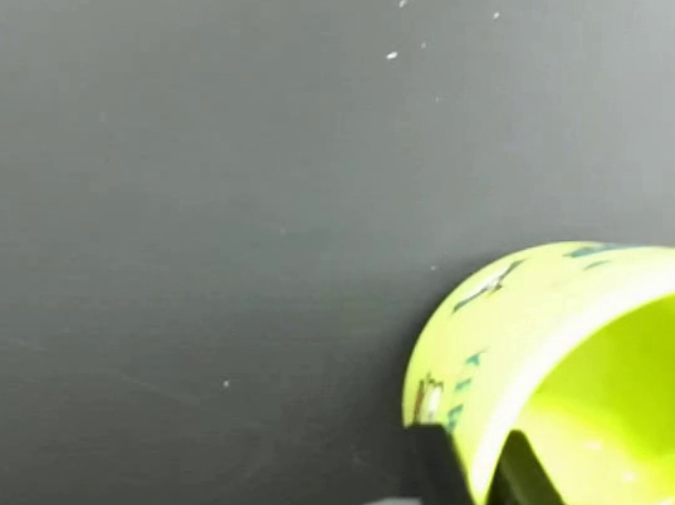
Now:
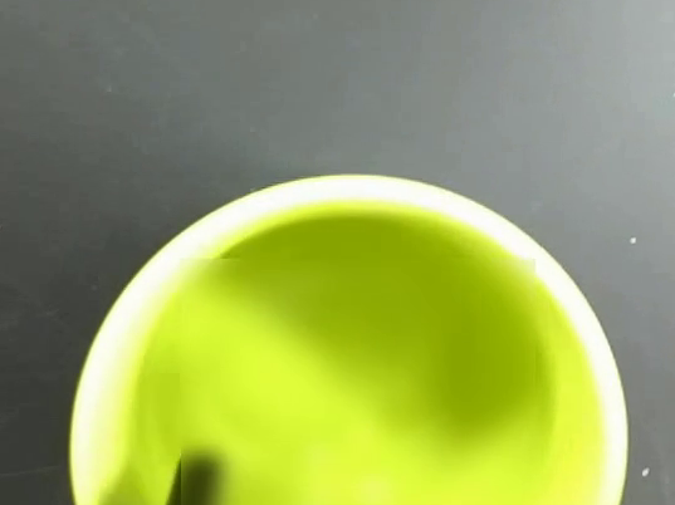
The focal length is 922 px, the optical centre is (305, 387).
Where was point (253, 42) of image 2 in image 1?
[390, 146]
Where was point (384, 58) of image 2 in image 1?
[506, 115]
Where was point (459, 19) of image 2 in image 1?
[559, 57]
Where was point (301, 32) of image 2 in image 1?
[427, 121]
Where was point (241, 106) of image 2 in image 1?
[399, 202]
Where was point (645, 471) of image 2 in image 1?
out of view
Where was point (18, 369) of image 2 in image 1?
[283, 498]
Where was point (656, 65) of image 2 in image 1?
out of view
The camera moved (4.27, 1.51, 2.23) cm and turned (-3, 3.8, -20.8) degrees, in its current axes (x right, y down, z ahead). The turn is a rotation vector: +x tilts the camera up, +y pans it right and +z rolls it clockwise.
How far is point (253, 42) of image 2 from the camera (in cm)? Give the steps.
In image 1: (390, 146)
Lens distortion: small
Without the rotation = (390, 146) rotated by (3, -3.8, 20.8) degrees = (420, 132)
Shift in x = 420 - 253 = 167 px
Pixels from centre = 420 - 305 = 115 px
Depth = (focal length · move right - pixels from centre · move ahead) / shift = (922 · 4.27 - 115 · 2.23) / 167 = (3936.94 - 256.45) / 167 = 3680.49 / 167 = 22.0 cm
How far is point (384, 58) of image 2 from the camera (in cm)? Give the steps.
In image 1: (506, 115)
Lens distortion: small
Without the rotation = (506, 115) rotated by (3, -3.8, 20.8) degrees = (538, 146)
Shift in x = 538 - 384 = 154 px
Pixels from centre = 538 - 305 = 233 px
Depth = (focal length · move right - pixels from centre · move ahead) / shift = (922 · 4.27 - 233 · 2.23) / 154 = (3936.94 - 519.59) / 154 = 3417.35 / 154 = 22.2 cm
